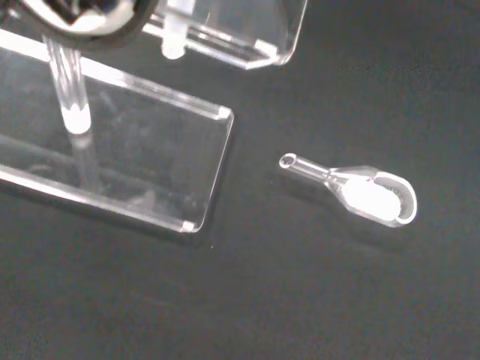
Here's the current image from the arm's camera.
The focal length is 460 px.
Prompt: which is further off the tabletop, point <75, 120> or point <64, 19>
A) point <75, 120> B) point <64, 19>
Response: B)

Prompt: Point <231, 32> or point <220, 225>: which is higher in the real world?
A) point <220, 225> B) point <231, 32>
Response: B)

